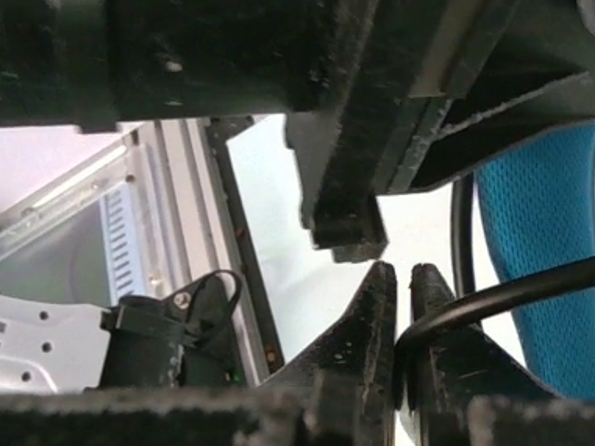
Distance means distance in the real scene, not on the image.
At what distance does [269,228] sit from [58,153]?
0.276 meters

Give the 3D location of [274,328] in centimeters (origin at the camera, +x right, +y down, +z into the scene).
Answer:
(-1.7, 8.6, 56.4)

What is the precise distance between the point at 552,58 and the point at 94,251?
62.6 cm

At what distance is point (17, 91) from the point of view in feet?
0.333

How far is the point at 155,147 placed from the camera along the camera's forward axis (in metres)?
0.716

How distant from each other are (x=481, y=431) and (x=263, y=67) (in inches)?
3.18

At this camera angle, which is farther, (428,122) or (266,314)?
(266,314)

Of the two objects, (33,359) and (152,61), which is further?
(33,359)

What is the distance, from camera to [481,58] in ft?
0.322

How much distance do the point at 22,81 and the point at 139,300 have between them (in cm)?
39.2

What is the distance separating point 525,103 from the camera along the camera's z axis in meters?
0.150

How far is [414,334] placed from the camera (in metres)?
0.101

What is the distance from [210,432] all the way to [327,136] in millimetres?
83

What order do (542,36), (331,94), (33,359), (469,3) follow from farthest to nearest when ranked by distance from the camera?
(33,359)
(542,36)
(331,94)
(469,3)

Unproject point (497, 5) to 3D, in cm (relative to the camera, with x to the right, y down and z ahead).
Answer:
(2.7, -3.0, 8.8)

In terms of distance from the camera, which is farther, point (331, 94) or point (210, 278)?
point (210, 278)

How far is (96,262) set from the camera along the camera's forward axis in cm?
69.9

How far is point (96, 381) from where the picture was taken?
0.436 m

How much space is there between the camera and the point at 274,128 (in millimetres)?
645

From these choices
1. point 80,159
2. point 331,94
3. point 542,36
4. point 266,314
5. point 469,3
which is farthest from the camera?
point 80,159

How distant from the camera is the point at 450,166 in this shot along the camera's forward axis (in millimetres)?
155

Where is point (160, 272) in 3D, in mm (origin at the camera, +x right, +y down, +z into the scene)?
(-122, 44, 645)

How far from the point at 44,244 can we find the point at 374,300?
691 mm
